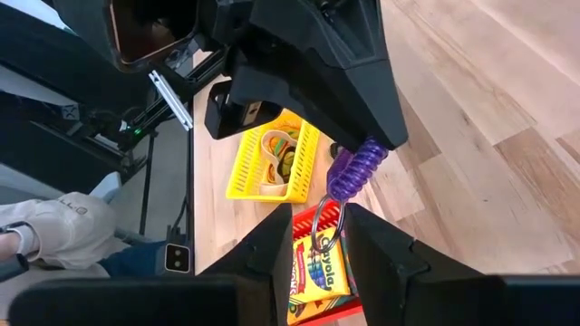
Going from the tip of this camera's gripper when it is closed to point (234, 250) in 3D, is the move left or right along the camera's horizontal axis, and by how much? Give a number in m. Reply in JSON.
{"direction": "left", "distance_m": 0.025}

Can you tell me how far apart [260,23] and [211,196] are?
0.45 metres

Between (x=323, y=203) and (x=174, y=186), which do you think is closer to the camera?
(x=323, y=203)

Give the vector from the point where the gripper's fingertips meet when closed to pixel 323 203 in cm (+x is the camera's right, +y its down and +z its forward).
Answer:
(1.8, 2.3, 21.1)

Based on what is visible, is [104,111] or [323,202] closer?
[323,202]

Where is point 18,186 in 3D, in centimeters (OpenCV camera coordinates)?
(-228.8, 18.1, 239.7)

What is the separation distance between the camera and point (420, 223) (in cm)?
31.1

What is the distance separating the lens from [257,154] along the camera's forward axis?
18.29 inches

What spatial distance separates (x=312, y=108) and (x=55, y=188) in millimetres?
3269

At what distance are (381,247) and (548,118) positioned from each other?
0.32m

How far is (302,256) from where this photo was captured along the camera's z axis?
326 millimetres

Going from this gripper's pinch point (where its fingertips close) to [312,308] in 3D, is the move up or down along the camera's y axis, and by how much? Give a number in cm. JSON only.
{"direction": "down", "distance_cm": 13.2}

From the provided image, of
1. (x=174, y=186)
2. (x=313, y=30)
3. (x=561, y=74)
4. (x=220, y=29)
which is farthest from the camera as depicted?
(x=174, y=186)

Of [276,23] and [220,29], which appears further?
[220,29]

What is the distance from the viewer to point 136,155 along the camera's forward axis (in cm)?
296.6

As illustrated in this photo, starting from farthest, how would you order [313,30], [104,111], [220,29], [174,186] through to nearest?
[174,186]
[104,111]
[220,29]
[313,30]

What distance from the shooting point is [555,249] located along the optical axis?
0.24 metres

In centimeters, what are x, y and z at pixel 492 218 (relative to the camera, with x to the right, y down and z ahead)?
(18.5, 5.1, 27.6)

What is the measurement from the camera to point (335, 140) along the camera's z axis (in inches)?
5.23

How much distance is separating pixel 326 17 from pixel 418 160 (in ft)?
0.86

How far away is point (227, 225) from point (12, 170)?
2.88m

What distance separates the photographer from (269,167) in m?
0.47

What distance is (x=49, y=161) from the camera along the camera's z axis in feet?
8.07

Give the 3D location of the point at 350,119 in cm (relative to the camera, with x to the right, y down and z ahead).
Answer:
(2.4, -2.0, 13.1)

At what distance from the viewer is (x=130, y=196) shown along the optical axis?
2632mm

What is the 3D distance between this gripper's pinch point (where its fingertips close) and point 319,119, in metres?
0.05

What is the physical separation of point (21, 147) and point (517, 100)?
314.0cm
